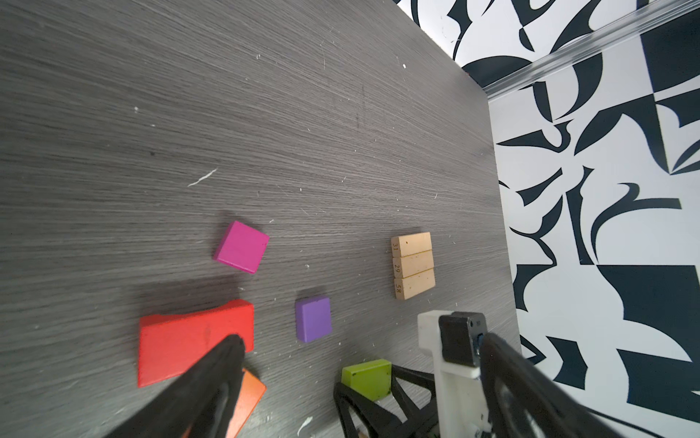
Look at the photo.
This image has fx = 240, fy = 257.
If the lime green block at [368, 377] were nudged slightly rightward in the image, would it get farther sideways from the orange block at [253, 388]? Yes.
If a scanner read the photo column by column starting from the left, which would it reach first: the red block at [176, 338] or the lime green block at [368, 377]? The red block.
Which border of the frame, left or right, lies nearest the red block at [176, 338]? Left.
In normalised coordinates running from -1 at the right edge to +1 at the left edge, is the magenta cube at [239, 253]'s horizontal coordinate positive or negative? Positive.
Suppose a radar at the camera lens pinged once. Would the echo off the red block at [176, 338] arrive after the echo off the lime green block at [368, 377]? No.
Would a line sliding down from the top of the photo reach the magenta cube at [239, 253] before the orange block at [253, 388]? Yes.
